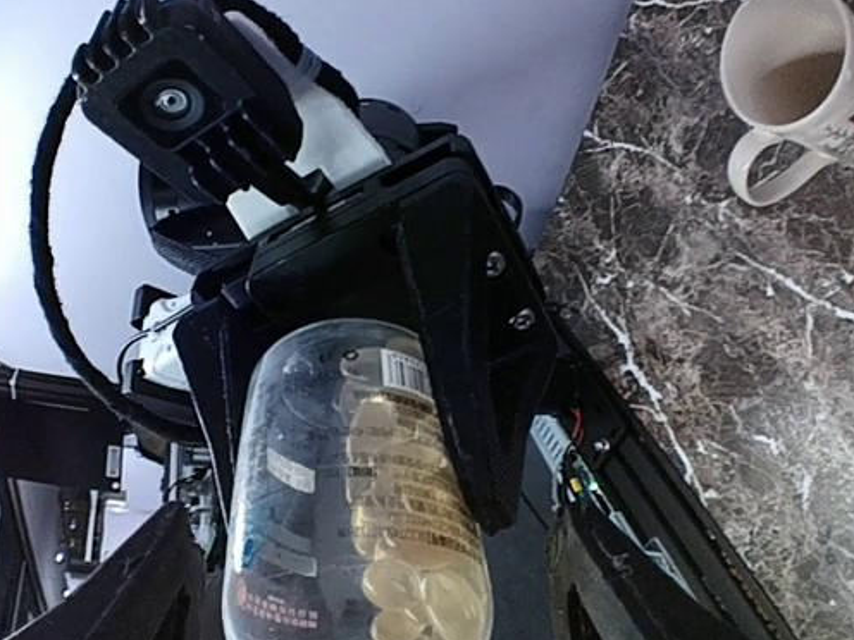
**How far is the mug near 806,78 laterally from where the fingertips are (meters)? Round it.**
right: 0.27

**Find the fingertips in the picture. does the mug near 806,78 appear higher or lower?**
higher

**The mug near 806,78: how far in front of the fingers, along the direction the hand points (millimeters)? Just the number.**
251

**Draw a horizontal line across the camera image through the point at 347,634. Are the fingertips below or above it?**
above

